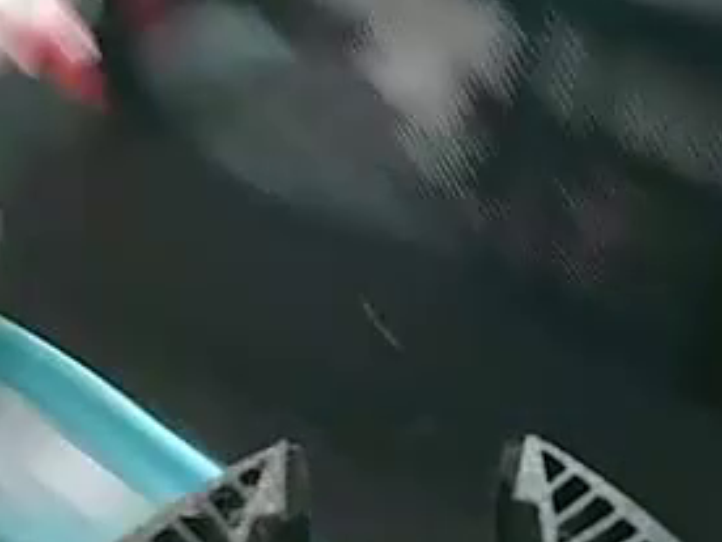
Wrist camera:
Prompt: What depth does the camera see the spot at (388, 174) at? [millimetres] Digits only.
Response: 612

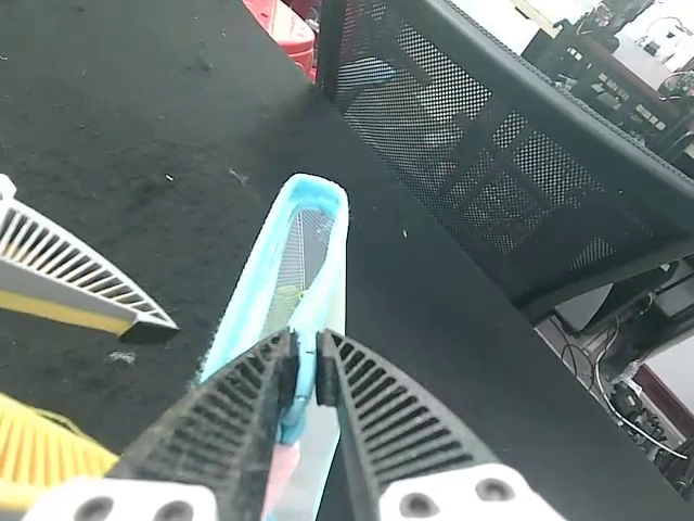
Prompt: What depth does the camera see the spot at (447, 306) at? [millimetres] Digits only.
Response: 468

